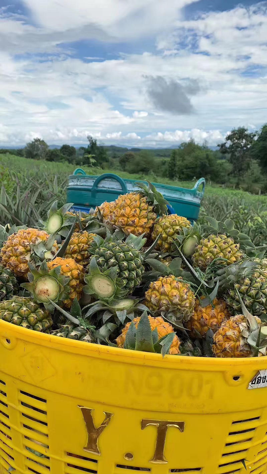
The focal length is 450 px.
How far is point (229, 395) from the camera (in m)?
0.745
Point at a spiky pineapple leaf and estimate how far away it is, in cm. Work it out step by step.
Location: (144, 335)
Edge pixels: (144, 311), (145, 351)
Size in the image = √((145 - 144)² + (351 - 311)²) = 40 px
True size ≈ 6.7 cm
Distance = focal length · true size / size in the image = 450 · 6.7 / 40 = 75.4 cm
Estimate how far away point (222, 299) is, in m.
1.064
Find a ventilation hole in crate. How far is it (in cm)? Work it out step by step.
Location: (132, 468)
Edge pixels: (116, 466), (151, 470)
Size in the image = √((151 - 116)² + (470 - 466)²) = 35 px
True size ≈ 6.2 cm
Distance = focal length · true size / size in the image = 450 · 6.2 / 35 = 79.7 cm
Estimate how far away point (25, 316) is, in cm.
88.0
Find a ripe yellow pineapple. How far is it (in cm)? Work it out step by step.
Location: (154, 324)
Edge pixels: (122, 329), (176, 335)
Size in the image = √((176 - 122)² + (335 - 329)²) = 54 px
True size ≈ 10.5 cm
Distance = focal length · true size / size in the image = 450 · 10.5 / 54 = 87.5 cm
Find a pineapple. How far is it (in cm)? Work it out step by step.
Location: (114, 267)
Edge pixels: (98, 297), (132, 235)
Size in the image = √((132 - 98)² + (297 - 235)²) = 71 px
True size ≈ 14.9 cm
Distance = focal length · true size / size in the image = 450 · 14.9 / 71 = 94.4 cm
